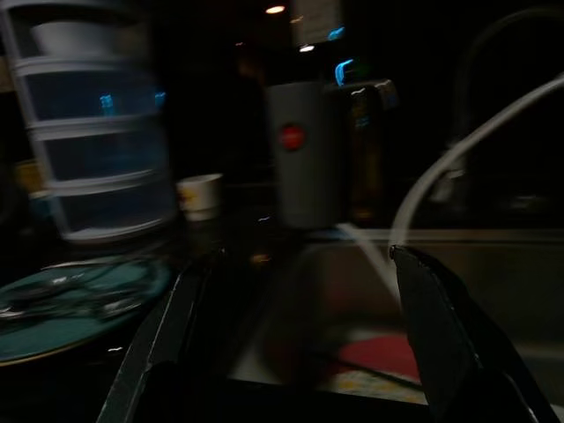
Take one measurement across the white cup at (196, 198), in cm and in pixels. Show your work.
Actual span: about 7.8 cm
Opposite edges: (181, 200), (219, 196)
Span in pixels = sqrt((219 - 181)^2 + (200 - 196)^2) = 38 px
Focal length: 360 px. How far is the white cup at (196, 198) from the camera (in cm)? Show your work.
Distance from the camera = focal length * actual span / span in pixels = 360 * 7.8 / 38 = 73.9 cm
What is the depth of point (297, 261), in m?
0.559
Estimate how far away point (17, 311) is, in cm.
39.2
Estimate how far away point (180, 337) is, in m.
0.071
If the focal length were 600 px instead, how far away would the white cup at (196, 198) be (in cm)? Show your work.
Distance from the camera = focal length * actual span / span in pixels = 600 * 7.8 / 38 = 123.2 cm
